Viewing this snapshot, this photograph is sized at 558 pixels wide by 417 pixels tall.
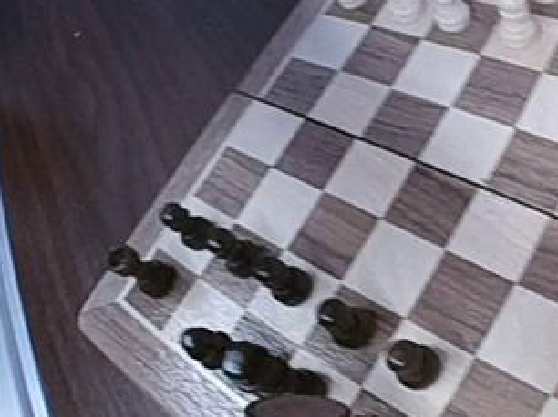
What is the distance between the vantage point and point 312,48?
302 mm

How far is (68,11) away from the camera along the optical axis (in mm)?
490

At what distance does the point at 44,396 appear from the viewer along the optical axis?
31.5 centimetres

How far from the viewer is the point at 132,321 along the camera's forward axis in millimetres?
278

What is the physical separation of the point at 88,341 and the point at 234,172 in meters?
0.124

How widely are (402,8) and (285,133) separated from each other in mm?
81

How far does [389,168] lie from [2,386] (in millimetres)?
253

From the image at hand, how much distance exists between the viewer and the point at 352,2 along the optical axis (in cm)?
30.0

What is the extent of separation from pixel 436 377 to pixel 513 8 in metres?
0.148

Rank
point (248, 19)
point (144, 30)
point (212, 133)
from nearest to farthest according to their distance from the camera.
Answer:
point (212, 133)
point (248, 19)
point (144, 30)

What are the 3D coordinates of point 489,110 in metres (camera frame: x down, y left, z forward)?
(-0.040, -0.087, 0.243)

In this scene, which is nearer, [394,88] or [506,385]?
[506,385]

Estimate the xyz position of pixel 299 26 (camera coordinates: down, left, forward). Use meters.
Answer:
(-0.095, -0.011, 0.314)

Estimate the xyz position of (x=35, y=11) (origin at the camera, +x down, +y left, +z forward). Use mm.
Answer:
(-178, 226, 521)

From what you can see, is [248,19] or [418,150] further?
[248,19]

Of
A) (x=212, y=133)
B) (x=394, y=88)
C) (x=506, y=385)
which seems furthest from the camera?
(x=212, y=133)

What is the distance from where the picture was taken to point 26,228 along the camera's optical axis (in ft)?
1.261

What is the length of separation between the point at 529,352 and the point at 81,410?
0.721ft

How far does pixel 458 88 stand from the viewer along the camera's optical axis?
0.832 feet

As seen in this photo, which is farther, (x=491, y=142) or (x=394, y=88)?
(x=394, y=88)

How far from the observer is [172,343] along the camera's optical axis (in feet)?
0.865

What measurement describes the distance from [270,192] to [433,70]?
90mm

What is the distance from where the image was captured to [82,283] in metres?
0.338
